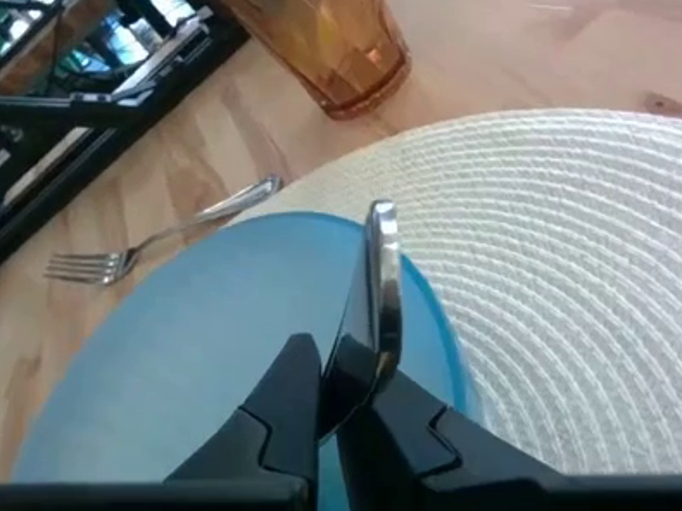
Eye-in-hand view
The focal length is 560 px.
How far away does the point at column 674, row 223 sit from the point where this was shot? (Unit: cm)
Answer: 19.5 centimeters.
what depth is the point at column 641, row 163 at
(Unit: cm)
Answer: 21.5 centimeters.
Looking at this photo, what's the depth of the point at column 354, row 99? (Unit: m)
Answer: 0.327 meters.
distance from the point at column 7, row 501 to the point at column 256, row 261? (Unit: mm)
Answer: 175 millimeters.
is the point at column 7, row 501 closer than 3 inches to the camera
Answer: Yes.
